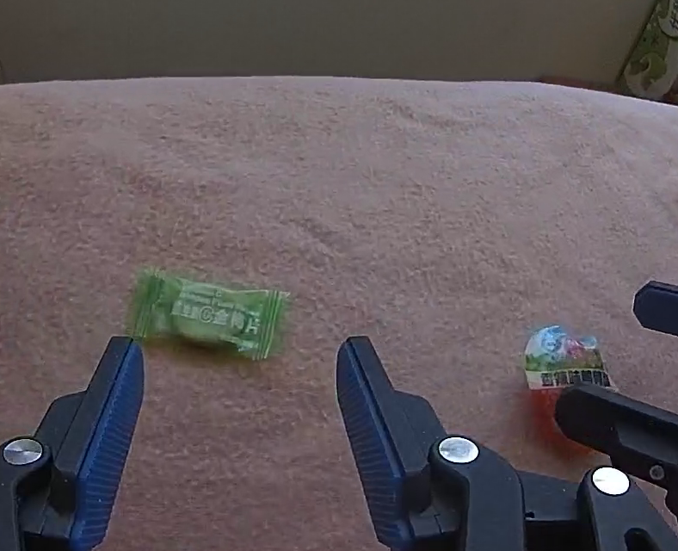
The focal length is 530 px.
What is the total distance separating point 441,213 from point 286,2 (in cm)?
49.4

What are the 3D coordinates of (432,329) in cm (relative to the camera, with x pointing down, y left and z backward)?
(1.9, -3.3, -18.3)

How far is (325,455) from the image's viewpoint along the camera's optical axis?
0.486 ft

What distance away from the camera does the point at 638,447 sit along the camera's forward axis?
0.397 ft

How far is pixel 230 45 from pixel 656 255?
55.6cm

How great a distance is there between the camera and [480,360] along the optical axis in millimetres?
180

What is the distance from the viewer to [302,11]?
60.7 centimetres

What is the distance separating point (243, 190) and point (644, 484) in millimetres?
193

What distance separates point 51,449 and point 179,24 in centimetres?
60.7

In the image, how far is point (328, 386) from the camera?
16.1 centimetres

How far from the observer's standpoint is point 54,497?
0.07 metres

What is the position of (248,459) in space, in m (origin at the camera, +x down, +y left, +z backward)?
(0.052, 0.024, -0.142)

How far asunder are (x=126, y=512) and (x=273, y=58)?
0.63m

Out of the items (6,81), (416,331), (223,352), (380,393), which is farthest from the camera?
(6,81)

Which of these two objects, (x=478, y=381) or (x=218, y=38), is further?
(x=218, y=38)

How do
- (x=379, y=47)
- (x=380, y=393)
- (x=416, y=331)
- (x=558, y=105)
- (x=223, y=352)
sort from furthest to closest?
(x=379, y=47), (x=558, y=105), (x=416, y=331), (x=223, y=352), (x=380, y=393)

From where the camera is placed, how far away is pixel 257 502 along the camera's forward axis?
0.14 meters

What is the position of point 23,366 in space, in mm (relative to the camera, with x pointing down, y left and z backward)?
(30, 93, -137)

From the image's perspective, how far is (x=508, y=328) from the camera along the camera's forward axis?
0.19 meters

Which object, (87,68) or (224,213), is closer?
(224,213)

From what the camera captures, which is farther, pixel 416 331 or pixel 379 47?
pixel 379 47

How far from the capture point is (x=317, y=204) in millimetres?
203

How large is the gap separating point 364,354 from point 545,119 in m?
0.23
